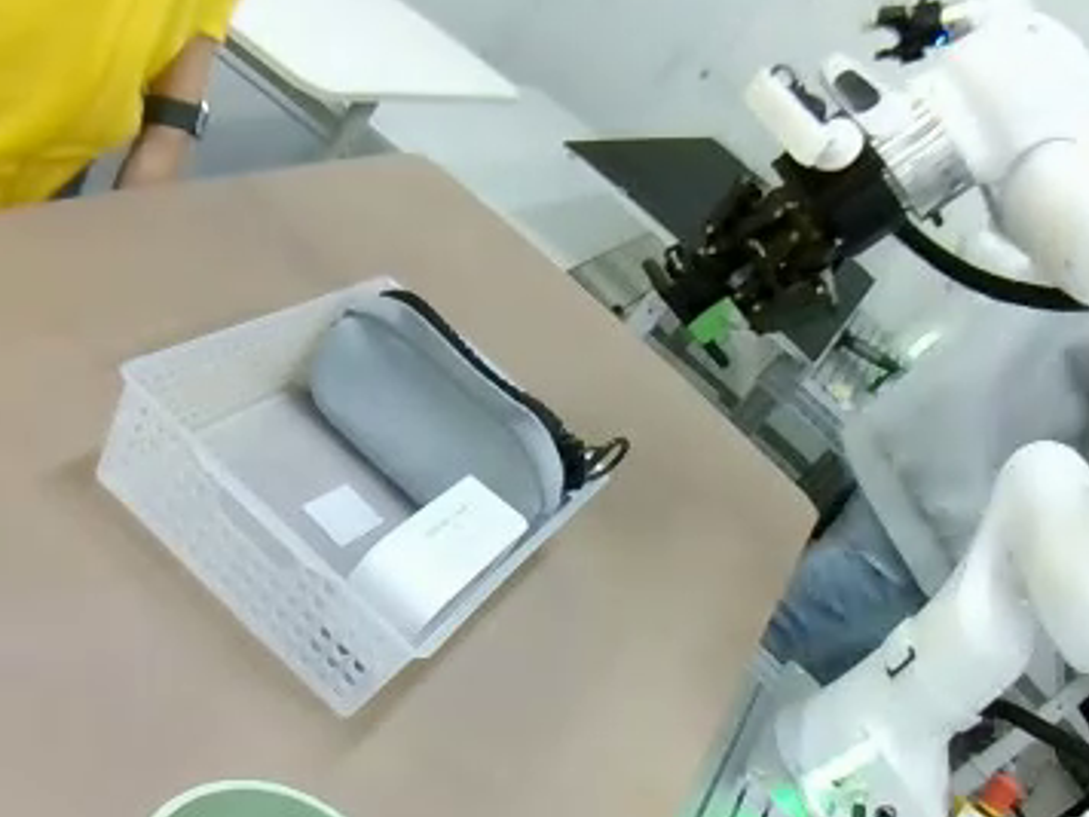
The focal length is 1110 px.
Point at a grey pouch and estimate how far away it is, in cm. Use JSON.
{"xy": [417, 399], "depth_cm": 70.2}
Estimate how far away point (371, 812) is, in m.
0.545
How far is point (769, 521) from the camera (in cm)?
101.7
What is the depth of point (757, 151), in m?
3.128
